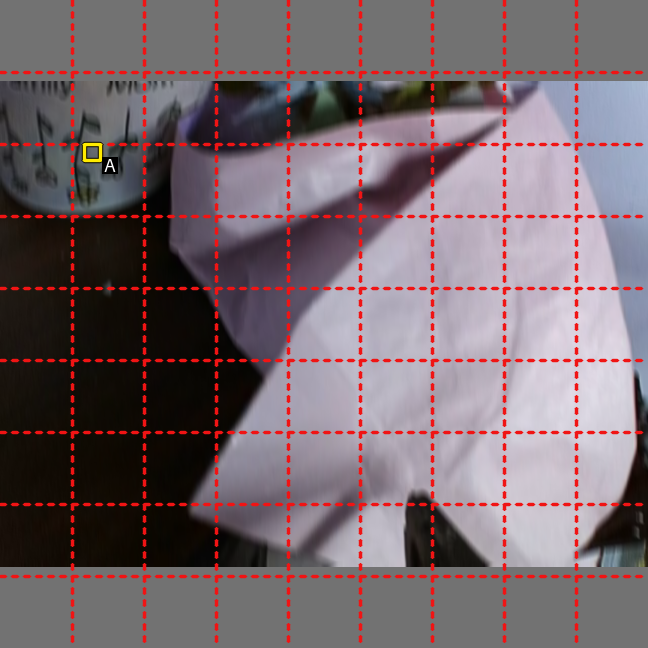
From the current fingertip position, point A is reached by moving 7.1 cm to the left, 10.5 cm up and 2.3 cm forward.
